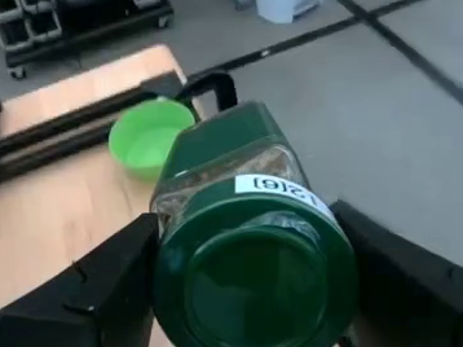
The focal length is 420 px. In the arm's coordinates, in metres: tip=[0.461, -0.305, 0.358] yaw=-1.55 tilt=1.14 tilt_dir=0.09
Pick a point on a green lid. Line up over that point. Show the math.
Green lid: at (256, 290)
Going straight down, the gripper lands at: (245, 228)
Error right in the image: about 0.002 m
Error up in the image: about -0.023 m
Image right, in the arm's axes = (cos(yaw), sin(yaw)) = (cos(-1.55), sin(-1.55)) = (0.021, -1.000)
Image up, in the arm's axes = (-sin(yaw), cos(yaw)) = (1.000, 0.021)
Move = error right * image right + error up * image up = 0.002 * (0.021, -1.000) + (-0.023) * (1.000, 0.021) = (-0.023, -0.002) m
Goal = tip + move = (0.461, -0.305) + (-0.023, -0.002) = (0.438, -0.307) m
Distance to move = sqrt((-0.023)^2 + (-0.002)^2) = 0.023 m
Lined up before the move (within 0.02 m)? 0.023 >= 0.02, so no
